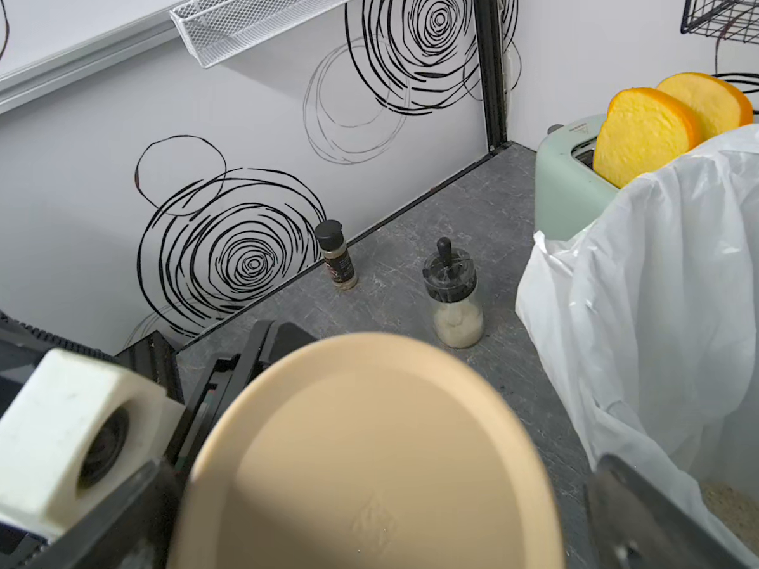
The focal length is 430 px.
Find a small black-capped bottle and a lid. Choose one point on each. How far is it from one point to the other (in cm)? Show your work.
Small black-capped bottle: at (330, 239), depth ≈ 61.3 cm
Lid: at (368, 495), depth ≈ 8.6 cm
Gap across the image ≈ 8.7 cm
Depth gap = 61.3 − 8.6 = 52.7 cm
Straight-line distance = √(gap across the image² + depth gap²) = √(8.7² + 52.7²) = 53.4 cm
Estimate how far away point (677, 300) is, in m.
0.280
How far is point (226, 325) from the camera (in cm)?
68.3
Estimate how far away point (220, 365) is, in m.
0.183
